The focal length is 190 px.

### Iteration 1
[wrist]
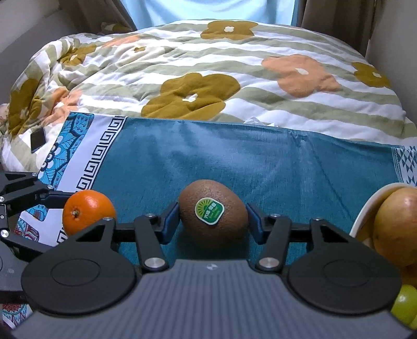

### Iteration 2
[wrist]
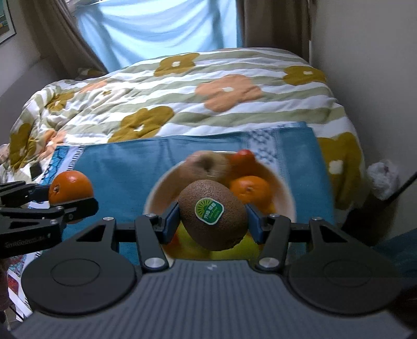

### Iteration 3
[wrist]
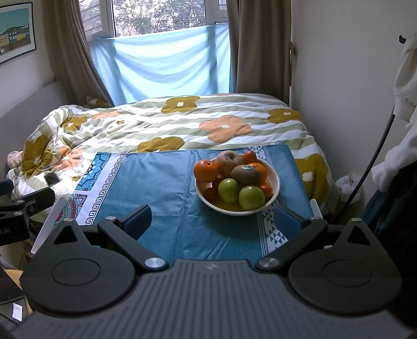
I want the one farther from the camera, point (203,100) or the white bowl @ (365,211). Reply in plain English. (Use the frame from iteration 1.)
Point (203,100) is further.
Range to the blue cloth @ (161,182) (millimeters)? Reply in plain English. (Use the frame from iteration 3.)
It's 509 mm away.
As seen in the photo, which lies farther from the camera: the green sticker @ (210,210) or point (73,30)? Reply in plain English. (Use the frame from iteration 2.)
My answer is point (73,30).
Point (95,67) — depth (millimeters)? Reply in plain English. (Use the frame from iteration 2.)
1383 mm or so.
